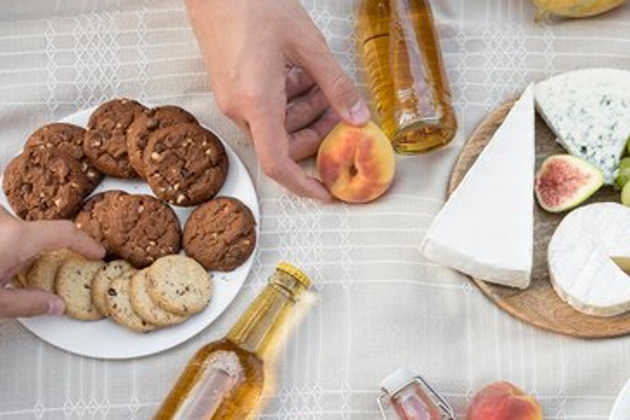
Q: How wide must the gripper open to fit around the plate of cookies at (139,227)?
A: About 0.20 metres, judging by the image.
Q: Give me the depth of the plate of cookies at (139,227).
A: The depth is 1.35 metres.
